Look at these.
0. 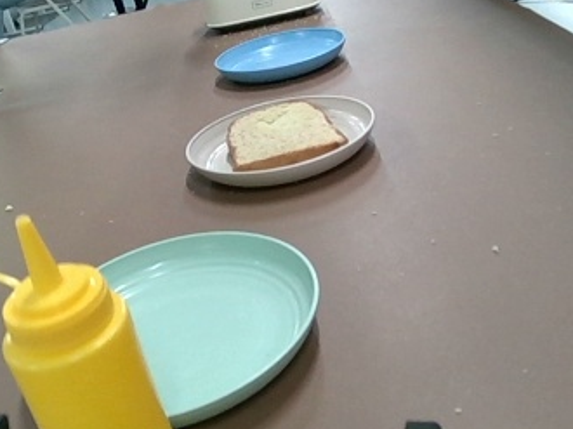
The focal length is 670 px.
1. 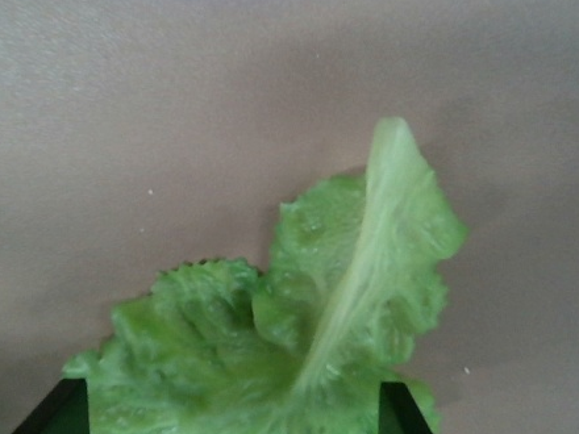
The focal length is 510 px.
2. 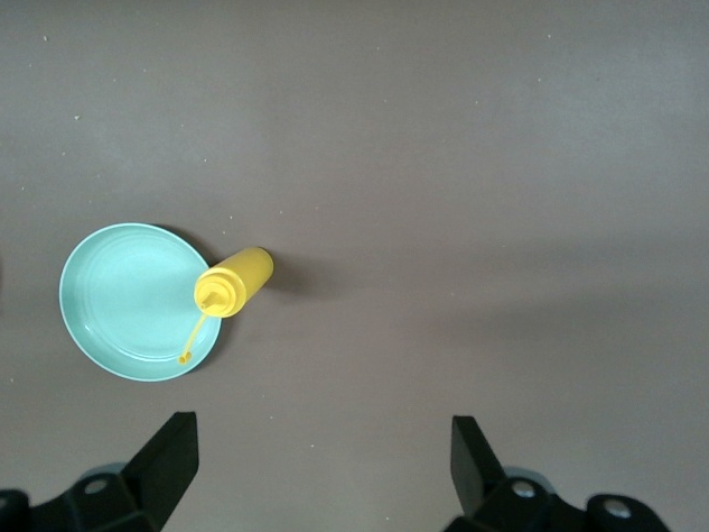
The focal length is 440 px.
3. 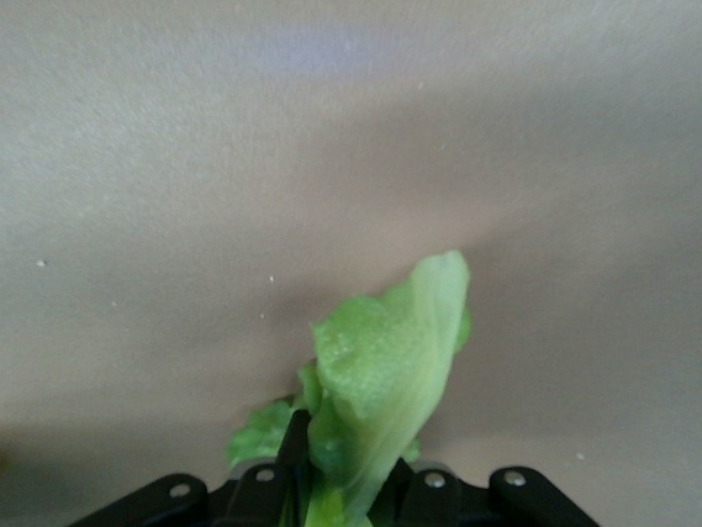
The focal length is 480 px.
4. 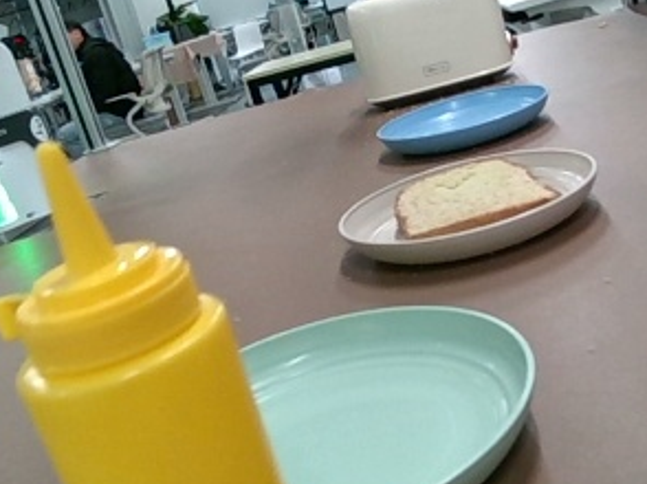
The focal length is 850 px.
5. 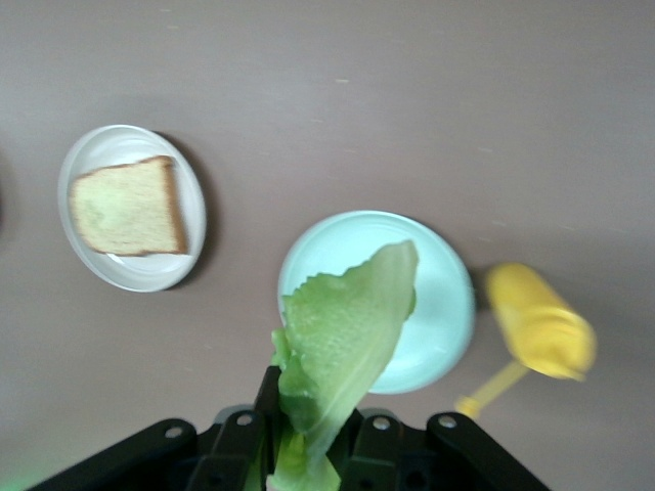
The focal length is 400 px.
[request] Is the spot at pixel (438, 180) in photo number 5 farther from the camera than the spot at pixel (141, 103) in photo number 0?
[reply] no
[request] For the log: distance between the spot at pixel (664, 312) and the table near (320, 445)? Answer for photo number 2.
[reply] 47.0 cm
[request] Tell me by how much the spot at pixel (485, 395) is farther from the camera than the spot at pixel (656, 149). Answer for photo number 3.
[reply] 2.3 cm
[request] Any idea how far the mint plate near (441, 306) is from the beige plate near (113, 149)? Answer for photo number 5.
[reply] 41.5 cm
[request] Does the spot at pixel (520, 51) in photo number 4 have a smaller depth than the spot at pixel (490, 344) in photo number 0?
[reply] no
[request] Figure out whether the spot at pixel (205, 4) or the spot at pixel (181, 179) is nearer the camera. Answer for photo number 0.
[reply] the spot at pixel (181, 179)
